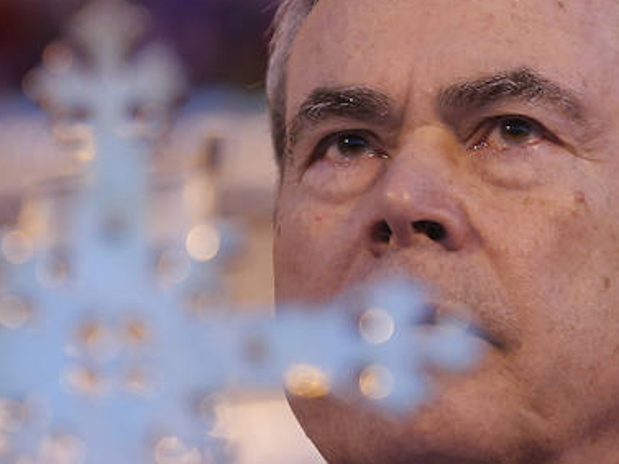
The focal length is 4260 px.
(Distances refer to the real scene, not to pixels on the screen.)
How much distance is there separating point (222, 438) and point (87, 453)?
111 mm

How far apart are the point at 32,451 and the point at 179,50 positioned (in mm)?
8292

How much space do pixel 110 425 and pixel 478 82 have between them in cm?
92

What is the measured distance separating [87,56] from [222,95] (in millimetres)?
7791

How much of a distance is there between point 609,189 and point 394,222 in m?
0.36

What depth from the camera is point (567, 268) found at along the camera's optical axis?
13.8 ft

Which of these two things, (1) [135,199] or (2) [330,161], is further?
(2) [330,161]

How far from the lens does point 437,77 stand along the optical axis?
428 cm

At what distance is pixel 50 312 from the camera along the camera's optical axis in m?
3.50

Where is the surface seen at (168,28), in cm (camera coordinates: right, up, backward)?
(-39, 56, -1176)

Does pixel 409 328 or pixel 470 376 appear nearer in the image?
pixel 409 328

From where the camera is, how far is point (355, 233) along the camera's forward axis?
165 inches

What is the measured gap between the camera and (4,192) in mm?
11710

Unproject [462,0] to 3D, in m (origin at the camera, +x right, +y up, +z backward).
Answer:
(0.16, 0.24, -4.37)

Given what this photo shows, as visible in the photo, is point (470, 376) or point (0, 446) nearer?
point (0, 446)

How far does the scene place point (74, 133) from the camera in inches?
142

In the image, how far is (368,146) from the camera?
14.5 feet

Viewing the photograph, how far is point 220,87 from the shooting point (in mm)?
11721

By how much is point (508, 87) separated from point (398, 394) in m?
1.00

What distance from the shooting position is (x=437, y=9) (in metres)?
4.36

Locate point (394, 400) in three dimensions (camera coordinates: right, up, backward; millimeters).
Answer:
(66, -132, -3319)
